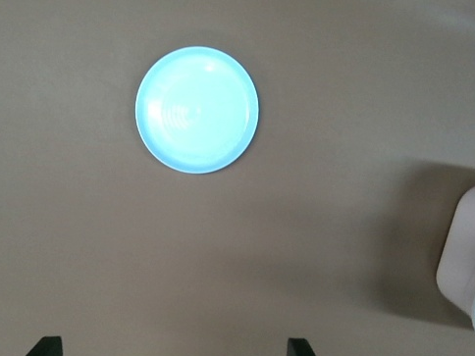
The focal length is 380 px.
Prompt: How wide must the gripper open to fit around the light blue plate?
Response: 18.3cm

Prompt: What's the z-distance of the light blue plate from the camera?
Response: 58.1cm

